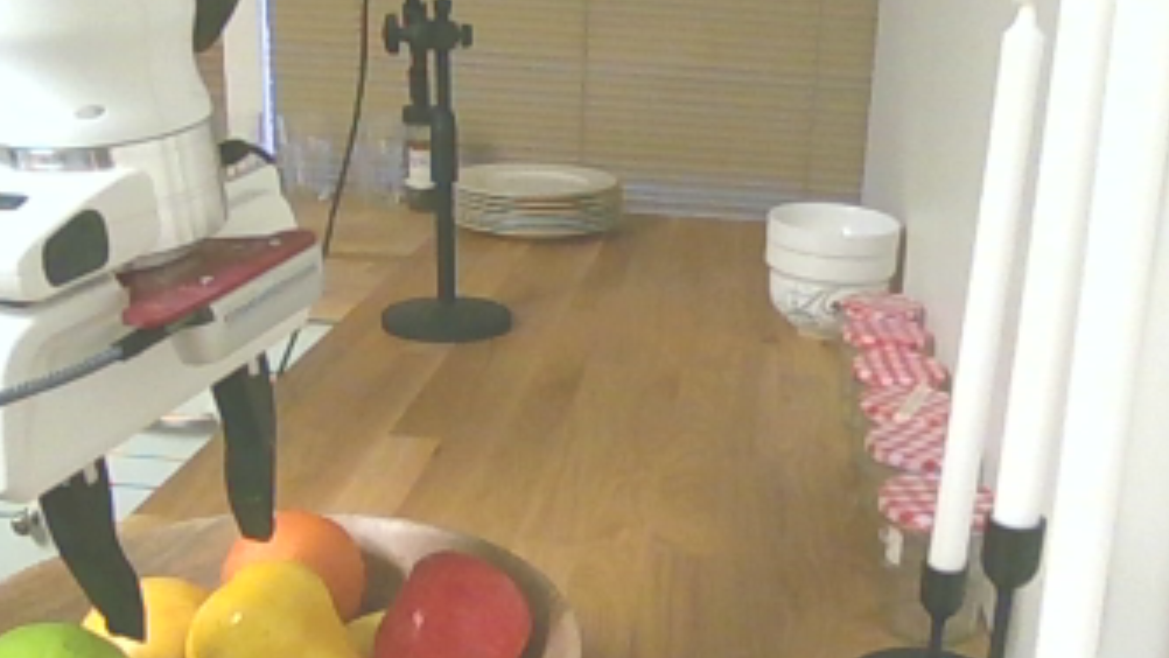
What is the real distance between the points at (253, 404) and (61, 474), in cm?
11.6
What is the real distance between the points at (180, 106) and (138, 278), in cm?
7.2
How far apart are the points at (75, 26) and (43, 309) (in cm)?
10.4
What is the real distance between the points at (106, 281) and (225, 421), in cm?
13.4
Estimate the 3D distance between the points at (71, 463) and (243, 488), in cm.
12.0
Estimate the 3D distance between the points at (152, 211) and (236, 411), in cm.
13.9
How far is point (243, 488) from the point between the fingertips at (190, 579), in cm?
4.9
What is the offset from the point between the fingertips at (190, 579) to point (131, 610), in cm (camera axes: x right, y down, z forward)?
-0.9, 0.6, -4.9
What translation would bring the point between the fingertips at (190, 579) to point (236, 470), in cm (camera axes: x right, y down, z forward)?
1.6, -5.0, 1.7
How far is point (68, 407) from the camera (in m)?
0.54
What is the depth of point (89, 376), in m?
0.55
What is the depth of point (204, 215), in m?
0.56
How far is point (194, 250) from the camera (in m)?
0.57
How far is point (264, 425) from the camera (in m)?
0.66
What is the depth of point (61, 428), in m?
0.54
